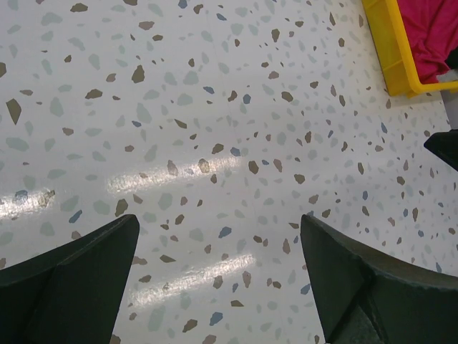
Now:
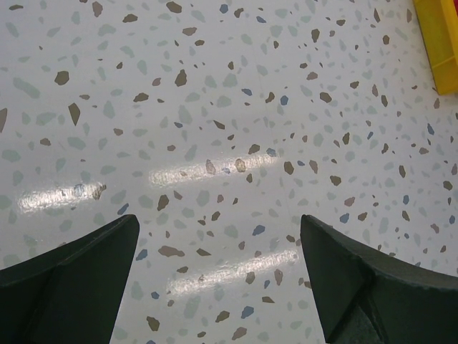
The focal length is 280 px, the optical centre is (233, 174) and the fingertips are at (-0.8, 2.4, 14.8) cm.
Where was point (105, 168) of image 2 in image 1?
[53, 171]
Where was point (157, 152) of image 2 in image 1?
[113, 154]
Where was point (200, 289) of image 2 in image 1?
[164, 299]
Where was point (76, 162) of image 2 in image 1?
[17, 165]
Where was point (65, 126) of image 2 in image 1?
[3, 125]
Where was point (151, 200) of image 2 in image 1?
[108, 205]
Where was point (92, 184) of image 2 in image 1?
[38, 190]
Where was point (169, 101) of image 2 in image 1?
[126, 98]
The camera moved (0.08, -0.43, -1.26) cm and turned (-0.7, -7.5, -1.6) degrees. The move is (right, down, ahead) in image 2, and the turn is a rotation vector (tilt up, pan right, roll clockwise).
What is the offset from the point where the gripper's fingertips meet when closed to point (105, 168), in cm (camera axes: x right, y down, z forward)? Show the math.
Same point in image 1: (53, 171)
Lens distortion: small
Corrected for the turn = (53, 171) rotated by (0.7, 7.5, 1.6) degrees = (101, 164)
Disparity in x = 101 − 105 = -4 px, too small to triangulate
Depth by eye ≈ 32.6 cm
Right of the camera = (x − centre x) × depth / focal length = (105 − 233) × 32.6 / 280 = -14.9 cm
Down from the camera = (y − centre y) × depth / focal length = (168 − 174) × 32.6 / 280 = -0.7 cm
From the fingertips = (right, down, depth) − fingertips = (-14.9, -0.7, 32.6) − (-0.8, 2.4, 14.8) = (-14.1, -3.1, 17.8) cm
If I closed now, would that point be between the fingertips? no
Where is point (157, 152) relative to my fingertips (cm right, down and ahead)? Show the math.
Same point in image 1: (113, 154)
Lens distortion: small
Corrected for the turn = (113, 154) rotated by (0.7, 7.5, 1.6) degrees = (155, 149)
Disparity in y = 149 − 152 = -3 px, too small to triangulate
Depth by eye ≈ 34.5 cm
Right of the camera = (x − centre x) × depth / focal length = (157 − 233) × 34.5 / 280 = -9.4 cm
Down from the camera = (y − centre y) × depth / focal length = (152 − 174) × 34.5 / 280 = -2.7 cm
From the fingertips = (right, down, depth) − fingertips = (-9.4, -2.7, 34.5) − (-0.8, 2.4, 14.8) = (-8.6, -5.1, 19.7) cm
If I closed now, would that point be between the fingertips? no
